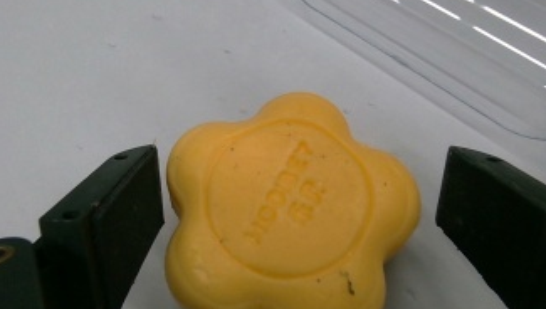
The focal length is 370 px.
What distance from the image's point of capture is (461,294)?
0.349 ft

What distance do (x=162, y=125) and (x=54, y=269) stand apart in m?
0.08

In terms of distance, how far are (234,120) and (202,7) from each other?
59 millimetres

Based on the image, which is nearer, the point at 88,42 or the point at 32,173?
the point at 32,173

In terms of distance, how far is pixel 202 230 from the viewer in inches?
3.15

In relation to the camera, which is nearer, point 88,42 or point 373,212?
point 373,212

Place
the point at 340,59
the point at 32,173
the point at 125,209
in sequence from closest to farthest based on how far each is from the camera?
1. the point at 125,209
2. the point at 32,173
3. the point at 340,59

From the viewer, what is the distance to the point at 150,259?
0.11 m

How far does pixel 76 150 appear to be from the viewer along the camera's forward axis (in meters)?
0.13

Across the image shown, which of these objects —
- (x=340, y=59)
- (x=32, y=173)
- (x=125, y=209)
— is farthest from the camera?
(x=340, y=59)

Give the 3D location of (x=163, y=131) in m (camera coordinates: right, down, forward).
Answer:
(-0.039, -0.008, 0.129)

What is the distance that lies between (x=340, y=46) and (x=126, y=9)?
0.303ft

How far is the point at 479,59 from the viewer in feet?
0.47

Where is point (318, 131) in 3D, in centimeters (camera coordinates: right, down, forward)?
(1.1, -0.6, 9.0)

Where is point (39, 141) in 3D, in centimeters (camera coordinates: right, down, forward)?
(-8.2, -0.4, 12.7)

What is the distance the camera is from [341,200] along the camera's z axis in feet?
0.27

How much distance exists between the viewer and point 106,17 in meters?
0.15

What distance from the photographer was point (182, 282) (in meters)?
0.08

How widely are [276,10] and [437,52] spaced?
0.224 feet

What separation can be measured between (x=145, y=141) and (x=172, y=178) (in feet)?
0.15

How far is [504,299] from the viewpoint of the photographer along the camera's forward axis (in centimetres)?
7.3

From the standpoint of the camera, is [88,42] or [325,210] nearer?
[325,210]

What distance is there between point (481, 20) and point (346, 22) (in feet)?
0.19
